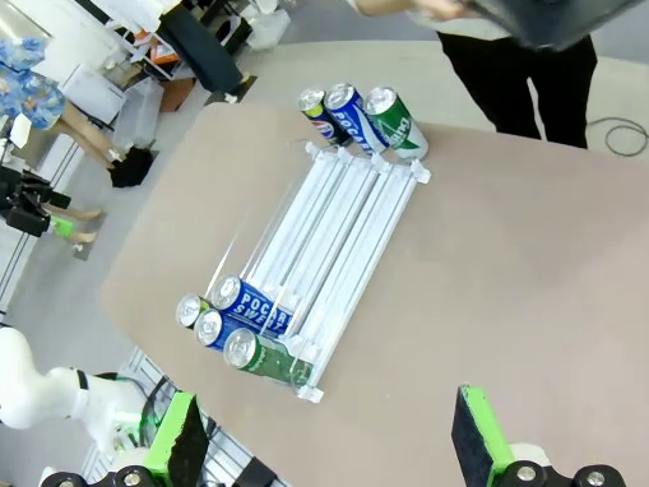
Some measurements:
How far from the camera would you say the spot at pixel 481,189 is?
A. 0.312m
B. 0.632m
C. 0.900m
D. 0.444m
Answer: B
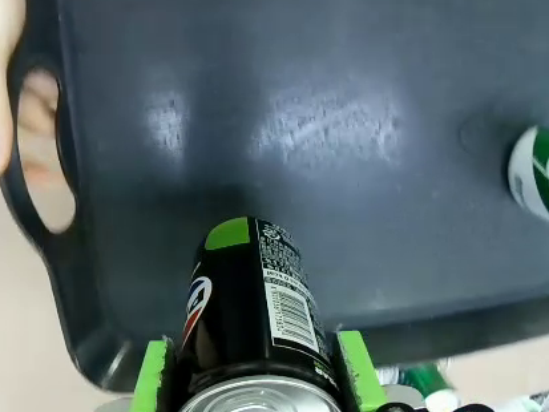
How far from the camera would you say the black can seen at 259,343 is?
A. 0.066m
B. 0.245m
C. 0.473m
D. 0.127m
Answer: D
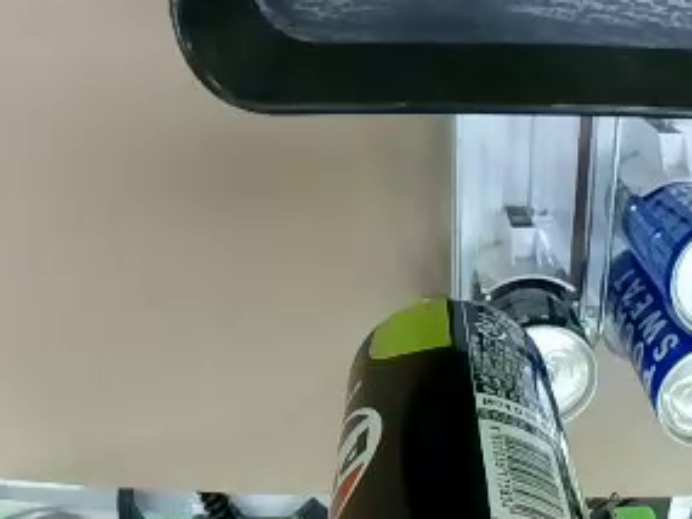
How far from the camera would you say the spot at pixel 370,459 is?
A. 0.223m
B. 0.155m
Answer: B
